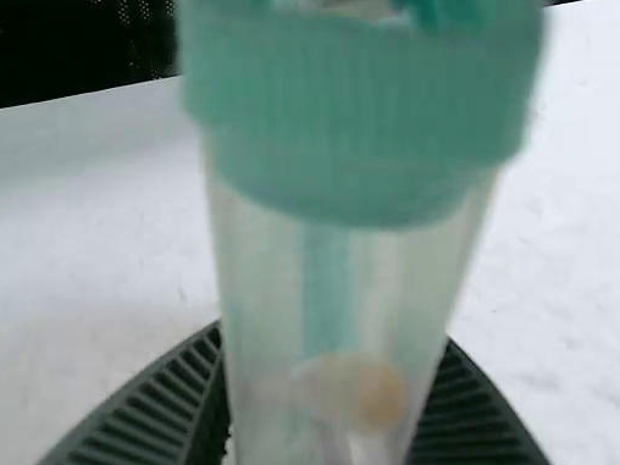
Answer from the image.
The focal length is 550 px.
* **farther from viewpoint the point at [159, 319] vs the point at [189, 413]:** the point at [159, 319]
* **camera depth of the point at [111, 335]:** 27 cm
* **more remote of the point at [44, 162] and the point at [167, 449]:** the point at [44, 162]
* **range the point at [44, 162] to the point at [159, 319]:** 17 cm
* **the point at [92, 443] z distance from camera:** 9 cm
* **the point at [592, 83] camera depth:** 42 cm
